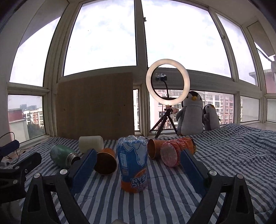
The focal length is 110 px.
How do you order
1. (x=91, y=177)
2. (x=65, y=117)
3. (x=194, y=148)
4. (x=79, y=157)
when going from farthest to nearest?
1. (x=65, y=117)
2. (x=194, y=148)
3. (x=79, y=157)
4. (x=91, y=177)

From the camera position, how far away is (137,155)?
0.628 feet

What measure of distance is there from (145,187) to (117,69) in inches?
25.58

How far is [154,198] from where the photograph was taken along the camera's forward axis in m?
0.168

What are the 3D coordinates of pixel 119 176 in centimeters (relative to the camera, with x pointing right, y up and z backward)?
(-5.2, -17.5, -25.6)

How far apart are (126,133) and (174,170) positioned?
1.234ft

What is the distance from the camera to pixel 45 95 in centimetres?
60.8

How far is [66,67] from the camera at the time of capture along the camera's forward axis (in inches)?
26.42

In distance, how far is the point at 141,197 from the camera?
175mm

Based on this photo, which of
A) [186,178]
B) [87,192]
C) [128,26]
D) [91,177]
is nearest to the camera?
[87,192]

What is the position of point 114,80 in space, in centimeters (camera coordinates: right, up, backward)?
(-13.9, 19.3, -62.0)

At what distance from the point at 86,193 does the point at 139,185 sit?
12.7 cm

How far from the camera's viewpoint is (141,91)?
682 mm

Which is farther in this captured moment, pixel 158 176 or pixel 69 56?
pixel 69 56

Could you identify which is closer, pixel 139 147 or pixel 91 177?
pixel 139 147

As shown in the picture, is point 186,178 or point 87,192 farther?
point 186,178

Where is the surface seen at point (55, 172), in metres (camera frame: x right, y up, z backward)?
(-0.261, -0.184, -0.225)

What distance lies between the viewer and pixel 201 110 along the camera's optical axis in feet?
2.003

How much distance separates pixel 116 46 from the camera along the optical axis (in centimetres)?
67.1

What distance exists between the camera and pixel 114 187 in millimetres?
207

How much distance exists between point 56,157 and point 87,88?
1.545ft

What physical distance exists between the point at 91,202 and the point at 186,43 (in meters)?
1.048

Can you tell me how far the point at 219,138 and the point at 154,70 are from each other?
0.526 meters
